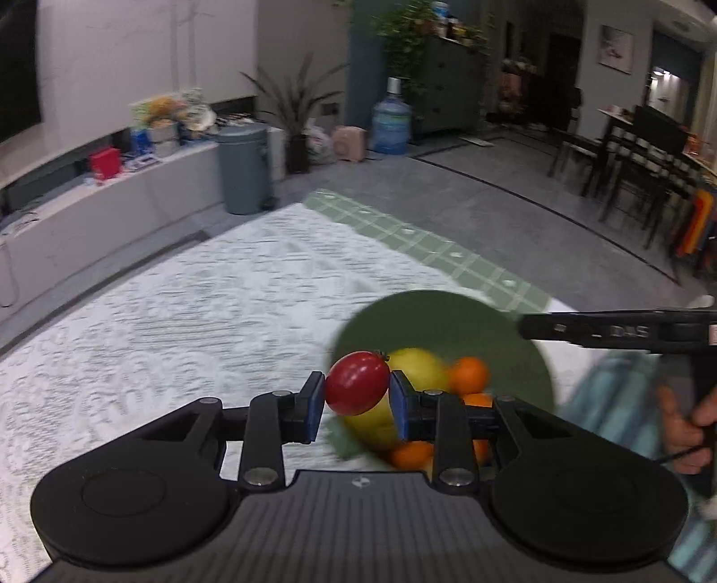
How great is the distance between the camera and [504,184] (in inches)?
79.92

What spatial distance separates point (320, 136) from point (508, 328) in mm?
1944

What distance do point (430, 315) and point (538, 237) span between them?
145.6 cm

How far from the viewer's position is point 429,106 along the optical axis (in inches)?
93.89

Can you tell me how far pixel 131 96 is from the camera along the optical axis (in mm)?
1083

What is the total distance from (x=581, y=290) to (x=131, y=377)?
4.836ft

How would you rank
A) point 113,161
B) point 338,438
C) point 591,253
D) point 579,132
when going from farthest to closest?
point 579,132 > point 591,253 > point 113,161 > point 338,438

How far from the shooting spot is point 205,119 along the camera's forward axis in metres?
1.395

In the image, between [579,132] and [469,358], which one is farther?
[579,132]

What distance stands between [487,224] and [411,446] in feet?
4.928

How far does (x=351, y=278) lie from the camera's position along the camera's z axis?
0.464m

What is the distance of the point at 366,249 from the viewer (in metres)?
0.525

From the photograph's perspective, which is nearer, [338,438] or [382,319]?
[338,438]

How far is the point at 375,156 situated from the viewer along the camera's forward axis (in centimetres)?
220.3

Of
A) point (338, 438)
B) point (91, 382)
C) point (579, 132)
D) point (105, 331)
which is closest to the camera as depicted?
point (338, 438)

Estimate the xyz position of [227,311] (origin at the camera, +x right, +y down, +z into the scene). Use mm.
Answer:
(-169, 15, 404)

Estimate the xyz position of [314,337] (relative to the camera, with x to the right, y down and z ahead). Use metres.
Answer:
(-0.052, 0.043, 0.380)

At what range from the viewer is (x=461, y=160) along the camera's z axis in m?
2.346

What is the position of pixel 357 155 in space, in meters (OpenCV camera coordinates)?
(-0.017, -0.937, 2.050)

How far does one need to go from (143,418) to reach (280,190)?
160.8cm

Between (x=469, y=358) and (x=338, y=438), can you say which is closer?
(x=338, y=438)

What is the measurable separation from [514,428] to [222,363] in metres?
0.329

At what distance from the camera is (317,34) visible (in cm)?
162.6
